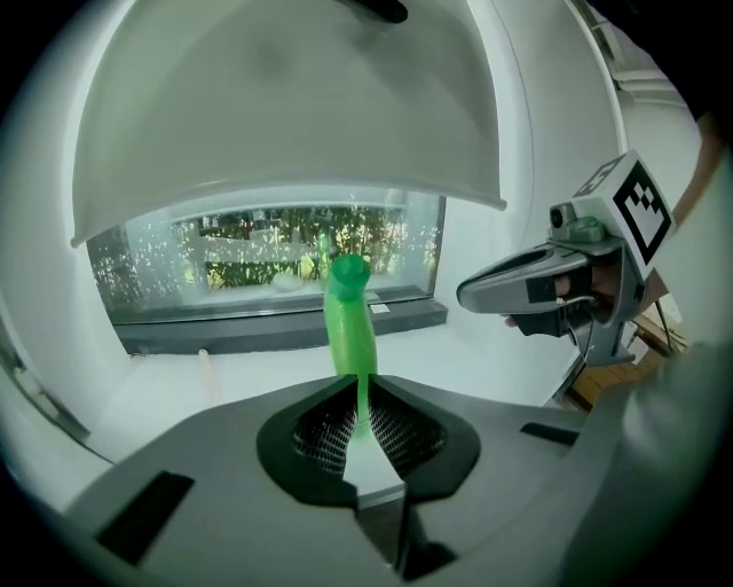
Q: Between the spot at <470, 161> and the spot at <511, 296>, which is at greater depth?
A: the spot at <470, 161>
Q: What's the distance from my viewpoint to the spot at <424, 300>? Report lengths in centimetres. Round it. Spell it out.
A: forty-eight centimetres
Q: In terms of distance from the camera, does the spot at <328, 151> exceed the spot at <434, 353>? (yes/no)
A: no
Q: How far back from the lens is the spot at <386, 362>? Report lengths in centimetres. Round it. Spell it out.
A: thirty-three centimetres
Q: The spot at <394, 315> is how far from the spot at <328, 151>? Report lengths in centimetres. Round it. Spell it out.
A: thirty-four centimetres
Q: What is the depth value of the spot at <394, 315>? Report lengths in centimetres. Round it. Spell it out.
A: forty centimetres
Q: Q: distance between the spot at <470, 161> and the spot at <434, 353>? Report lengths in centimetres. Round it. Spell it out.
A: thirty-seven centimetres
